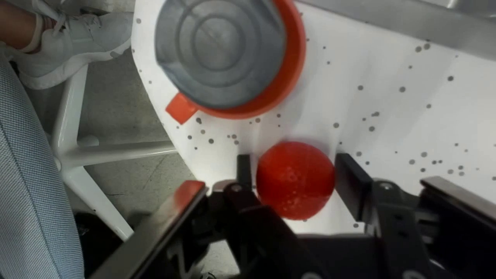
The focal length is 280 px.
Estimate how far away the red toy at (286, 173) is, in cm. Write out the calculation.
Physical span ≈ 4.2 cm
Edge pixels: (262, 155), (326, 203)
Span in pixels = √((326 − 262)² + (203 − 155)²) = 80 px
Distance from the camera = focal length × physical span / span in pixels = 280 × 4.2 / 80 = 14.7 cm
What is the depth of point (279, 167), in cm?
14.8
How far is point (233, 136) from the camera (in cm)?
17.4
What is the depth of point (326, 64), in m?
0.153
